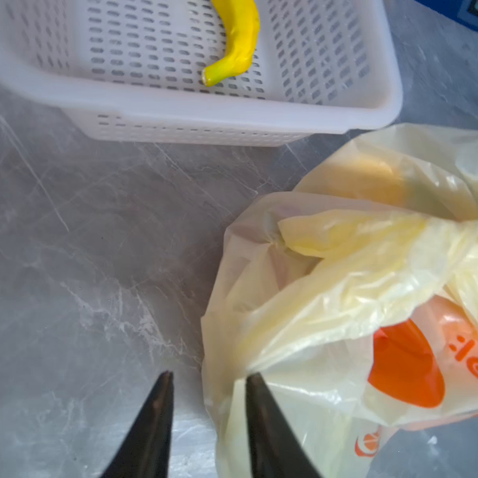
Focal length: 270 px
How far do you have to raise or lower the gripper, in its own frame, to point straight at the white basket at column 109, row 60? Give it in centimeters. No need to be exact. 11 cm up
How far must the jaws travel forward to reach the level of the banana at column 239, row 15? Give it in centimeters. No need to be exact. 26 cm
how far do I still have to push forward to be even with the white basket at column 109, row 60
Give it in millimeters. 214 mm
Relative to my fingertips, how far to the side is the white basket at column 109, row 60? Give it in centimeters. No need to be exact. 9 cm to the left
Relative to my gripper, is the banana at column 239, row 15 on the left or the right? right
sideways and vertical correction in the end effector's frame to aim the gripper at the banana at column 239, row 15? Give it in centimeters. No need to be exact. 3 cm to the right, 15 cm up
